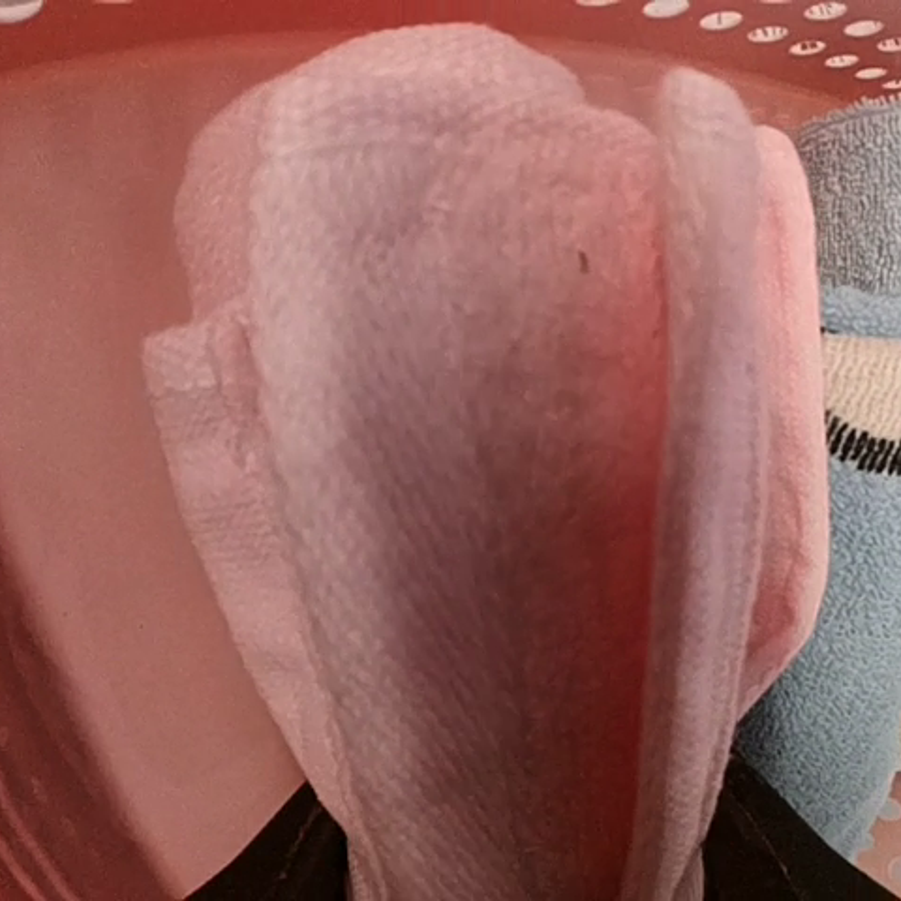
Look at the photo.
Q1. What lateral correction lines the TCP up with the pink towel @ 458,393, in cm?
A1. Left 0.7 cm

Q2. Using the camera on my hand, how far up or down is the panda @ 898,395 from where I point, in cm?
A2. Up 6.0 cm

Q3. on the wrist cam picture how far up or down is the pink towel @ 458,393 from where the fingers aim
Measure in cm.
A3. Up 6.7 cm

Q4. To center the gripper on the panda @ 898,395, go left or right?
A4. Right

